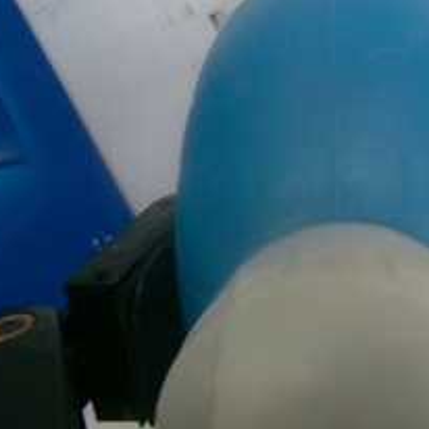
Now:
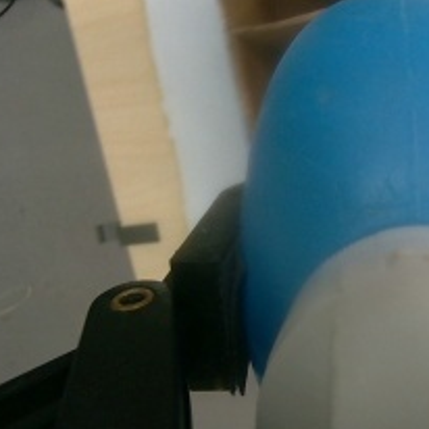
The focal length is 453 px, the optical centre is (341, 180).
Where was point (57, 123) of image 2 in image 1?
out of view
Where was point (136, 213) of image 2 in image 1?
out of view
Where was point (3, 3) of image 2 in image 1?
out of view
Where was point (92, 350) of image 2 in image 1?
on the gripper
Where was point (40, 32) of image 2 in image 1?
out of view
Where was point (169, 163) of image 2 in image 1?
out of view
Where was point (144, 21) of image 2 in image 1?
out of view
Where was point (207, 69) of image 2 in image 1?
out of view
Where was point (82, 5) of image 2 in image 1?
out of view
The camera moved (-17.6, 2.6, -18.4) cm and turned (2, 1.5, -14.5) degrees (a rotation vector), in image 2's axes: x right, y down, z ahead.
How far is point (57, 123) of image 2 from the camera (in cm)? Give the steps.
In image 1: out of view, so can't triangulate
Depth ≈ 107.8 cm
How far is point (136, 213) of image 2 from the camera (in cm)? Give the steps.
In image 1: out of view, so can't triangulate
Depth ≈ 45.8 cm
